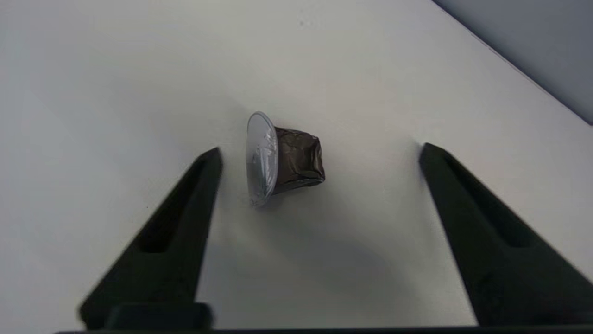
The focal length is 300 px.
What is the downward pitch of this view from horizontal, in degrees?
85 deg
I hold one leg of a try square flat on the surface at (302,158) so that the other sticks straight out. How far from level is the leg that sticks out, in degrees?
77 deg
